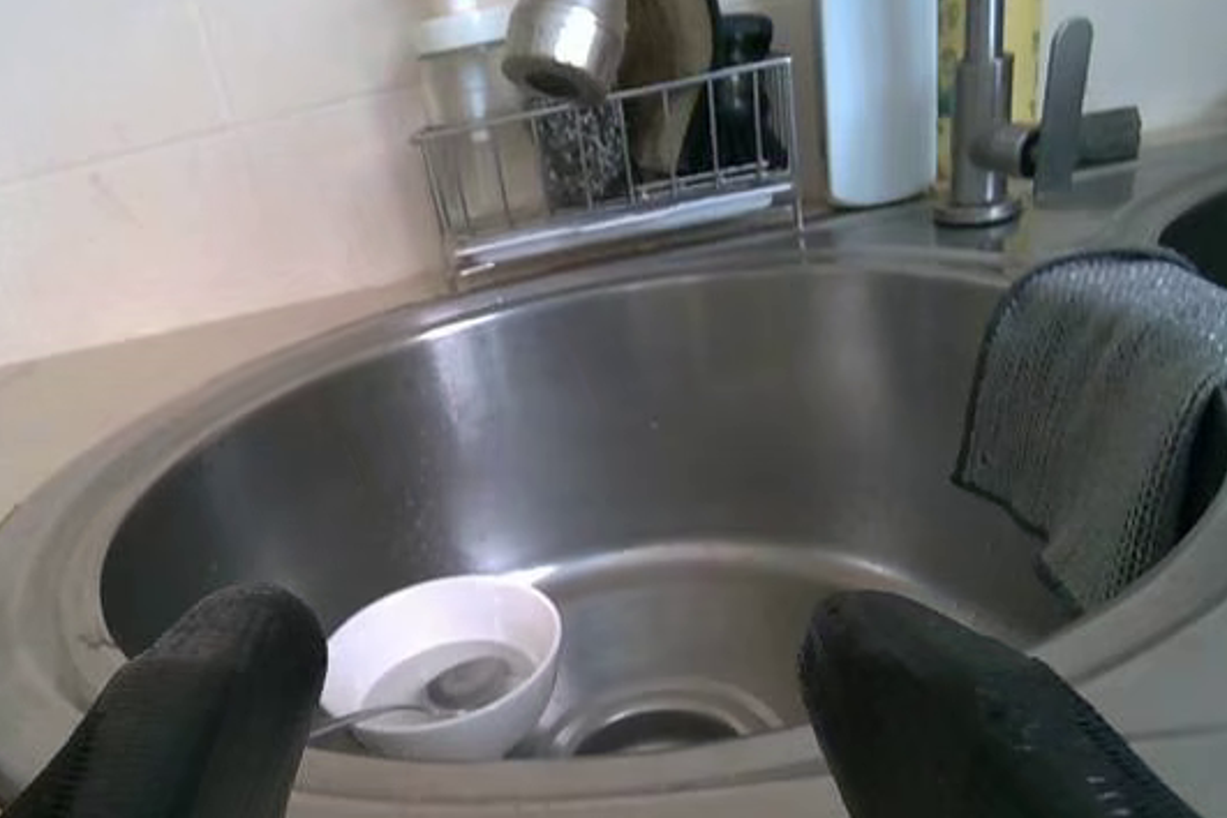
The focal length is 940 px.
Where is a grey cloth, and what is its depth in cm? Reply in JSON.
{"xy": [1107, 350], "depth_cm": 32.2}
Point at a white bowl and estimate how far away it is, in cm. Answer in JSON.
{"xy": [435, 615], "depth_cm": 48.8}
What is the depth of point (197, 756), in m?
0.07
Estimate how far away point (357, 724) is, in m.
0.43
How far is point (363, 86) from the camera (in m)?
0.56
